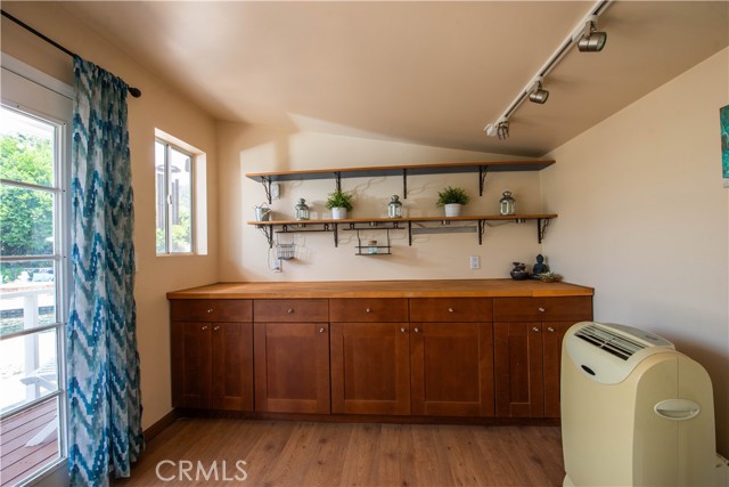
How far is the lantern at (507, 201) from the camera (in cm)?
246.8
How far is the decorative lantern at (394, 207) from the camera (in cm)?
253.9
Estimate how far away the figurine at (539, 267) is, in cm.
245.7
